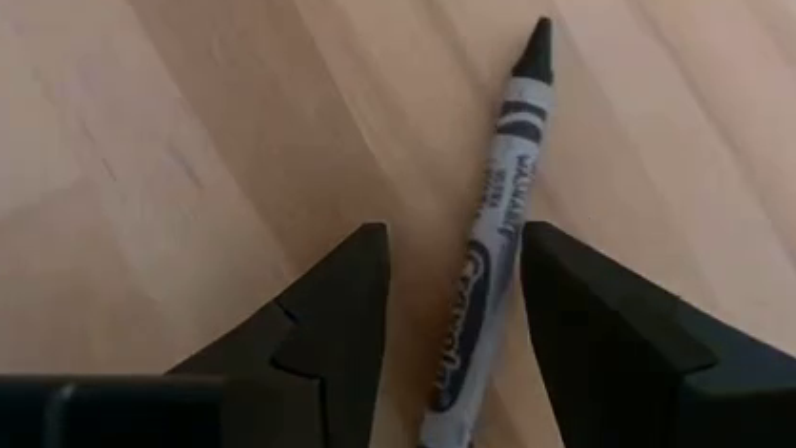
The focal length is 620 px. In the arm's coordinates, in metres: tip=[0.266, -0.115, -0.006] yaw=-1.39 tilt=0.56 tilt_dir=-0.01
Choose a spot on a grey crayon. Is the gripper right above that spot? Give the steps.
Grey crayon: pixel (475, 332)
Where the gripper would land: (460, 245)
Offset right in the picture ≈ 0.002 m
Offset up in the picture ≈ -0.015 m
Picture right, in the arm's axes = (cos(yaw), sin(yaw)) = (cos(-1.39), sin(-1.39)) = (0.180, -0.984)
Picture up, in the arm's axes = (-sin(yaw), cos(yaw)) = (0.984, 0.180)
Move = offset right × picture right + offset up × picture up = 0.002 × (0.180, -0.984) + (-0.015) × (0.984, 0.180) = (-0.014, -0.005) m
Goal = tip + move = (0.266, -0.115) + (-0.014, -0.005) = (0.252, -0.120) m
Length of the move = √((-0.014)² + (-0.005)²) = 0.015 m
Lined up (within 0.02 m)? 0.015 < 0.02, so yes
